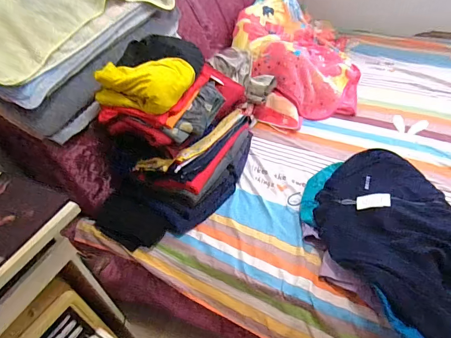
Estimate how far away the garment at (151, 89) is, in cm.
96.4
